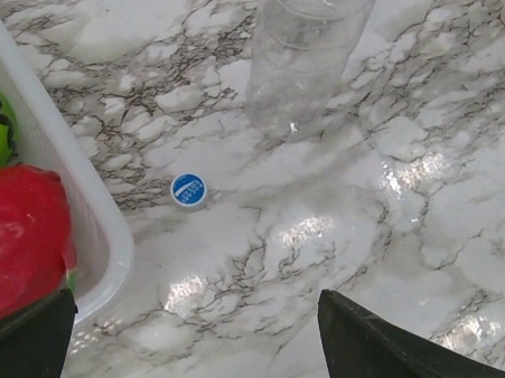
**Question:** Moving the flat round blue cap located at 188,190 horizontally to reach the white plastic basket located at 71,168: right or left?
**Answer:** left

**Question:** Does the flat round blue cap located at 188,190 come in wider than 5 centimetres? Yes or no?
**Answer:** no

